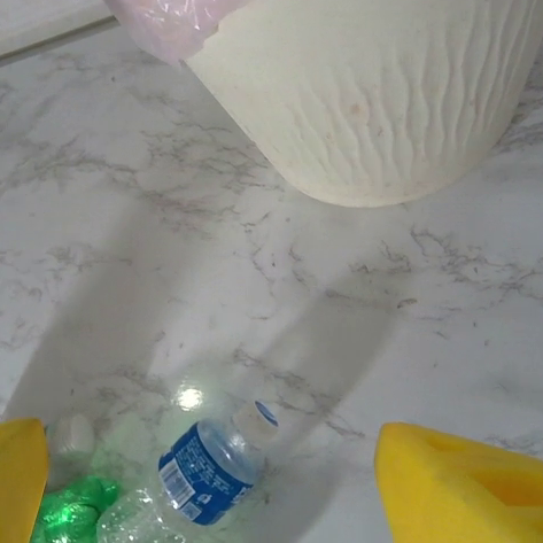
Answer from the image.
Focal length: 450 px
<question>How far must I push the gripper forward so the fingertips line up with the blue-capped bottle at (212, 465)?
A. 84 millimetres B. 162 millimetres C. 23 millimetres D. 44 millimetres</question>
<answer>B. 162 millimetres</answer>
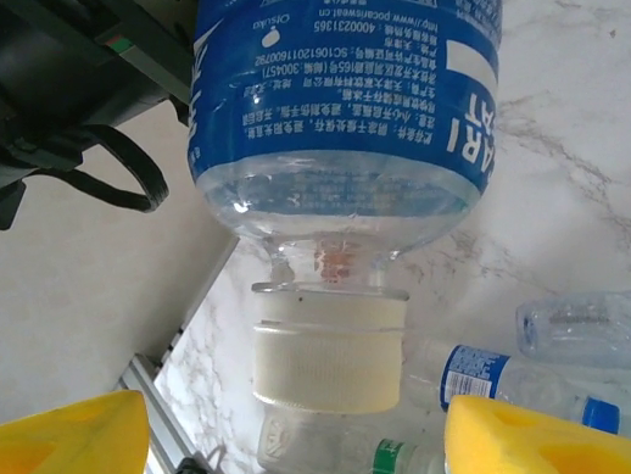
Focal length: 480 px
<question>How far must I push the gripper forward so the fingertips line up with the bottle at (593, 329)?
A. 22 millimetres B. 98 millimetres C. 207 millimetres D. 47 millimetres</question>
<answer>C. 207 millimetres</answer>
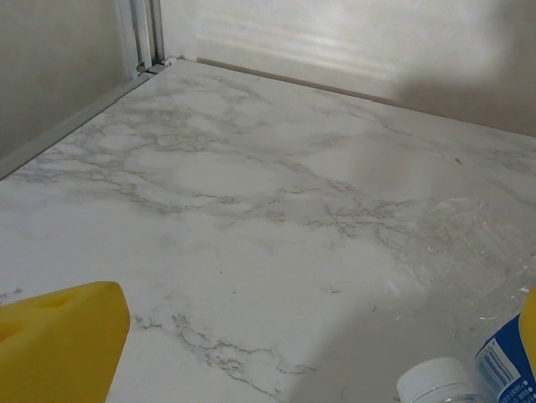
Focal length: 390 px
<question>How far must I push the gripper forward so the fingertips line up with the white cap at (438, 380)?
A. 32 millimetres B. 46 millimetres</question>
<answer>A. 32 millimetres</answer>
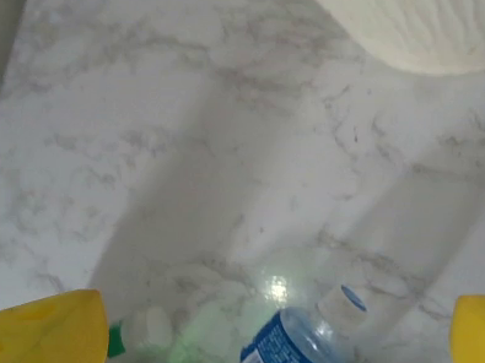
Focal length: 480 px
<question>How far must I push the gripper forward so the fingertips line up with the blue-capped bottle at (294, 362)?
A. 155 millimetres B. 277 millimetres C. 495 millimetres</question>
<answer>A. 155 millimetres</answer>
